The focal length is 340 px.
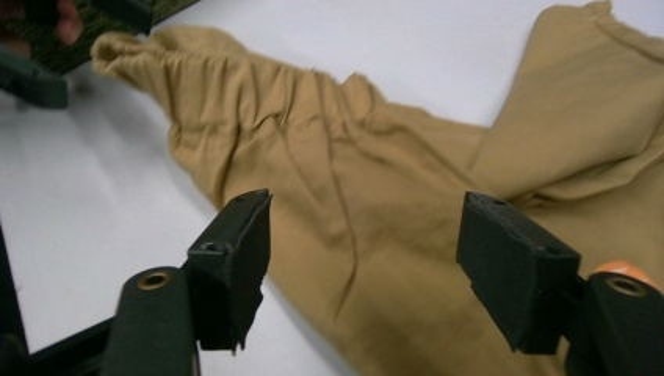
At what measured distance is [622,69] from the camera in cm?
18.9

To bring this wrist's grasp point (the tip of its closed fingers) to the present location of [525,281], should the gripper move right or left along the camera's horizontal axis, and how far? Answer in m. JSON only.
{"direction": "right", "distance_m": 0.031}

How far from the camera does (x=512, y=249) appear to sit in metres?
0.074

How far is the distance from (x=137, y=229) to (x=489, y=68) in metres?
0.243

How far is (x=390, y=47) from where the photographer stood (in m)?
0.254

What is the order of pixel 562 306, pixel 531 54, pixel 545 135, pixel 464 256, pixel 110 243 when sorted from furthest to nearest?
pixel 531 54 → pixel 110 243 → pixel 545 135 → pixel 464 256 → pixel 562 306

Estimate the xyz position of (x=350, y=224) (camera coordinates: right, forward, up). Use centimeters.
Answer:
(0.9, 16.7, -1.8)

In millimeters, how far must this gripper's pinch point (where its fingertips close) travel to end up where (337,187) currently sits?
66

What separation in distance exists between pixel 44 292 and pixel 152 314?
0.603ft

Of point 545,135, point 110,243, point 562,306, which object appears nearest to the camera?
point 562,306

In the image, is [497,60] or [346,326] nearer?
[346,326]

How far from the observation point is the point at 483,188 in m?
0.163

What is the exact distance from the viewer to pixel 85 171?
0.235 m

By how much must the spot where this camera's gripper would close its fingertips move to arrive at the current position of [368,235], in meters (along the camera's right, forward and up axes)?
(0.009, 0.051, -0.016)

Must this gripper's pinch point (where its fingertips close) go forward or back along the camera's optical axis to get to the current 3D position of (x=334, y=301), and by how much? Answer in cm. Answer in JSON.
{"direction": "forward", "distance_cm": 3.8}

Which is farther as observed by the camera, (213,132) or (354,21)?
(354,21)

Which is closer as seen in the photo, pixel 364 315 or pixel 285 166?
pixel 364 315

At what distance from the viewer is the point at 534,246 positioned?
0.227 feet

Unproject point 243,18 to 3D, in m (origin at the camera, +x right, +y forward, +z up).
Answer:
(-0.083, 0.318, 0.159)

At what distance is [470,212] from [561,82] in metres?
0.156

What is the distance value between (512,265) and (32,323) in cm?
22.6

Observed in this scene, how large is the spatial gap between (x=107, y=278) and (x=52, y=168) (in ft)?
0.386

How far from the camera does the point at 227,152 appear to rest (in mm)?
185

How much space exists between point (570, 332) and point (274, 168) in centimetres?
14.8

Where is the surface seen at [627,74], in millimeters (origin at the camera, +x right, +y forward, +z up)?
(162, 185, 62)

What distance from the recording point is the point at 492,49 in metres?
0.235

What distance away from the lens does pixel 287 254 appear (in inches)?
6.60
